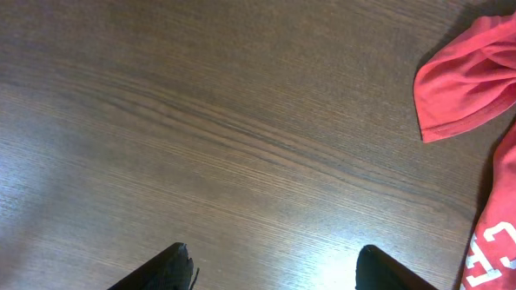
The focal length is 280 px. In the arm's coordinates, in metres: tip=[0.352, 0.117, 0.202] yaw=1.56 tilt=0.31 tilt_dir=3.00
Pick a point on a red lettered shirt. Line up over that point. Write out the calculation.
Red lettered shirt: pixel (492, 68)
Spot straight below the gripper: (265, 164)
Error right in the image ≈ 0.232 m
Error up in the image ≈ 0.102 m
Image right, in the arm's axes = (cos(yaw), sin(yaw)) = (cos(1.56), sin(1.56)) = (0.011, 1.000)
Image up, in the arm's axes = (-sin(yaw), cos(yaw)) = (-1.000, 0.011)
Move = error right × image right + error up × image up = 0.232 × (0.011, 1.000) + 0.102 × (-1.000, 0.011) = (-0.099, 0.233) m
Target = tip + move = (0.352, 0.117) + (-0.099, 0.233) = (0.253, 0.350) m
Distance to move = √((-0.099)² + 0.233²) = 0.253 m
Lined up before moving (within 0.02 m)? 0.253 ≥ 0.02, so no
